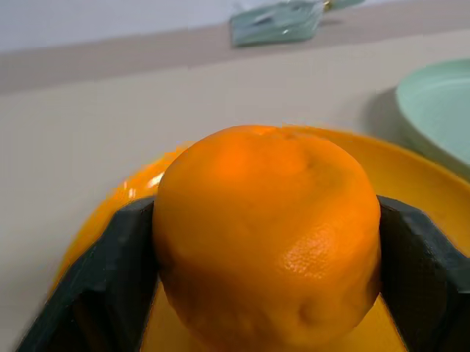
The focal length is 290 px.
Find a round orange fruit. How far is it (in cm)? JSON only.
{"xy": [266, 215], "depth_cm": 6.6}
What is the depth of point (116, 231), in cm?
7.0
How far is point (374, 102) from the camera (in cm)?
25.0
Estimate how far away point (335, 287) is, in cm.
6.4
